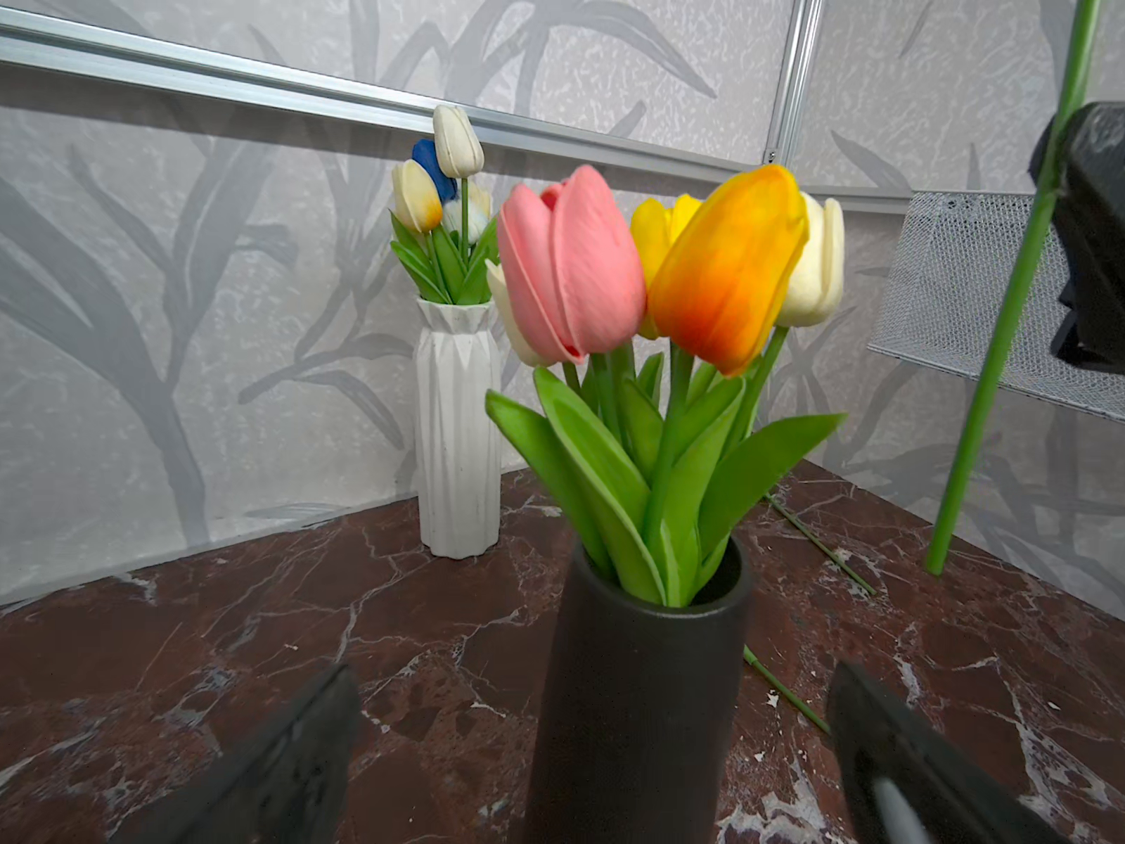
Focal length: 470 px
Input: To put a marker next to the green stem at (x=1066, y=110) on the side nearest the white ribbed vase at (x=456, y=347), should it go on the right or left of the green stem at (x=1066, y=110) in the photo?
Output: left
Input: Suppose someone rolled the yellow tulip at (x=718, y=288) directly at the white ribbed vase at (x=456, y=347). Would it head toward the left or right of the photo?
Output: left
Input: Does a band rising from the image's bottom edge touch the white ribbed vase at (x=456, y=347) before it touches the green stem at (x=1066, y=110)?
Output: yes
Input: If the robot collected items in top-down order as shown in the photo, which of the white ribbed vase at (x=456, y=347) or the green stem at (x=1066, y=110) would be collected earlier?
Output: the green stem
